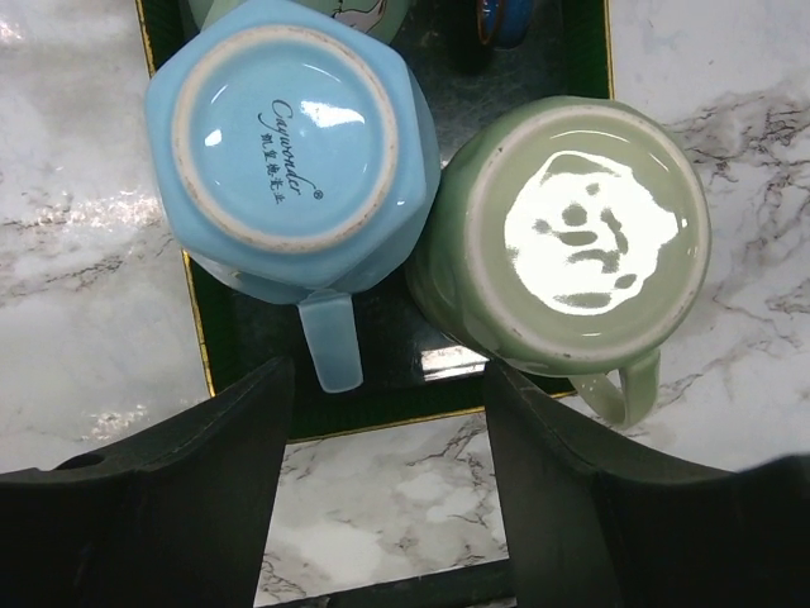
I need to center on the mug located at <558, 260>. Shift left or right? Right
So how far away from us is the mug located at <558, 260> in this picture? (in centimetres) About 14 cm
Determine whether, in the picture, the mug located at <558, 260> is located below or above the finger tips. Above
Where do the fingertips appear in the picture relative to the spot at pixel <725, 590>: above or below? Above
